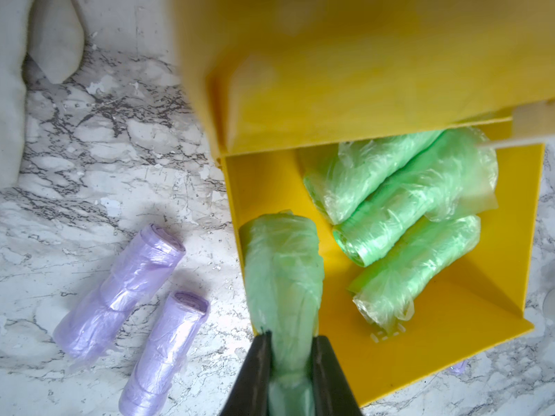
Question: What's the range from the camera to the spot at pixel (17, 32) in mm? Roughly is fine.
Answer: 165 millimeters

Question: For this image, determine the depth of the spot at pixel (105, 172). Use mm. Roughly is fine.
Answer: 202 millimeters

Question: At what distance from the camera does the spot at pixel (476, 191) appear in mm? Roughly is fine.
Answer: 146 millimeters

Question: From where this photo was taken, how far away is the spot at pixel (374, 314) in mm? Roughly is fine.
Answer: 149 millimeters

